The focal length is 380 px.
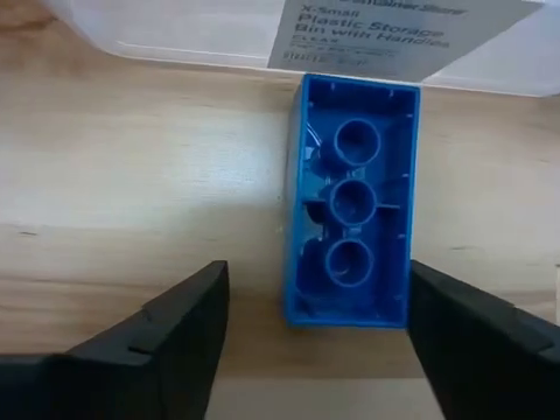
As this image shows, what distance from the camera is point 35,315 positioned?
10.7cm

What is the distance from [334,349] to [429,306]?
0.043m

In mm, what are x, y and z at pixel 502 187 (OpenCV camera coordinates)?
(77, -8, 131)

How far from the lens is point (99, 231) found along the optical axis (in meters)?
0.111

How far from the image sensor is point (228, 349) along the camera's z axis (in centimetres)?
11.5

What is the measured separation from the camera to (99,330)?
0.361ft

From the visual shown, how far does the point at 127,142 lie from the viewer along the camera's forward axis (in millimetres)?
113

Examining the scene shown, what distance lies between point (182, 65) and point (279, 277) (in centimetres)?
7.2

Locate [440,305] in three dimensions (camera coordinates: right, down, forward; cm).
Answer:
(3.5, 2.1, 8.3)

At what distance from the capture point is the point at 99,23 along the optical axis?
11.3cm

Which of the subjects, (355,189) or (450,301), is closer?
(450,301)

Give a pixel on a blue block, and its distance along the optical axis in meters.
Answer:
(351, 200), 0.103 meters

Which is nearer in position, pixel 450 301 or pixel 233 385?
pixel 450 301

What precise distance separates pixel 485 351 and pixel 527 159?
93 millimetres

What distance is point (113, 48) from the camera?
0.372ft

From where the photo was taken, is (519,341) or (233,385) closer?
(519,341)

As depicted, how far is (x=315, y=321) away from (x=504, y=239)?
3.06 inches

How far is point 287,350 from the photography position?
4.65 inches
